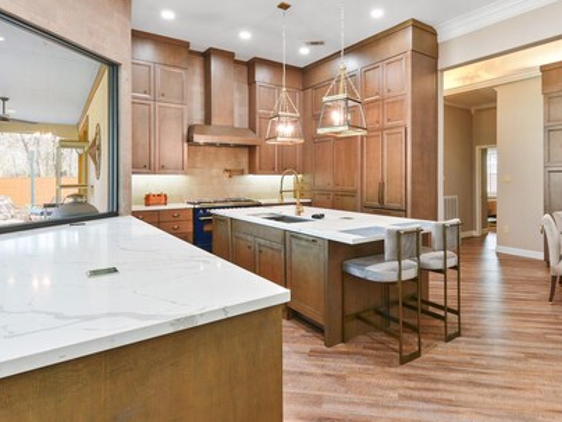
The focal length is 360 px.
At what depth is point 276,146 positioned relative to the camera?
19.8 feet

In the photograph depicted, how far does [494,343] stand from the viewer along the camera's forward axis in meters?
2.66

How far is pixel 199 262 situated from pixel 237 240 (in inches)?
94.3

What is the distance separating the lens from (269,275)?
3450 mm

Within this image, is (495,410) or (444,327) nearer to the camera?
(495,410)

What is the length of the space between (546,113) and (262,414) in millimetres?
5843

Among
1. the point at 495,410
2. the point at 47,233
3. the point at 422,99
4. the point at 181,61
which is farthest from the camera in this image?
the point at 181,61

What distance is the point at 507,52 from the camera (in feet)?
11.6

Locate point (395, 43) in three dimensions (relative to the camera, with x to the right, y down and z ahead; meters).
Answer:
(1.47, -2.12, 4.20)

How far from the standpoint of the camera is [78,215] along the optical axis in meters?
3.15

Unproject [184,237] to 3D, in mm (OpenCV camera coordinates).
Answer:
(-1268, 328, 5073)

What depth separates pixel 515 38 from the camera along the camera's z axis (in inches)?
135

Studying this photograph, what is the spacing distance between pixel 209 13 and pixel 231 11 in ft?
0.89

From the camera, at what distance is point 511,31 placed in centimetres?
345

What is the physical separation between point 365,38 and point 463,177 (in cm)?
438

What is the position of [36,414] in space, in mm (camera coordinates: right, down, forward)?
(-518, 432, 883)

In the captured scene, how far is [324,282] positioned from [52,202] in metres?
2.16

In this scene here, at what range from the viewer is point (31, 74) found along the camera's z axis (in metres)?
2.67

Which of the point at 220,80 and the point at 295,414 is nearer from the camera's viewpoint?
the point at 295,414

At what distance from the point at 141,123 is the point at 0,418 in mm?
4552

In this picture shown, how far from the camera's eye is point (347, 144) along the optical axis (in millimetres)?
5216

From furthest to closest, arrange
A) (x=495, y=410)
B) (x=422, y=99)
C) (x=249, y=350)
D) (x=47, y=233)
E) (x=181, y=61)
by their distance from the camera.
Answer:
(x=181, y=61) → (x=422, y=99) → (x=47, y=233) → (x=495, y=410) → (x=249, y=350)

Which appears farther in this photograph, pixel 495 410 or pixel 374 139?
pixel 374 139
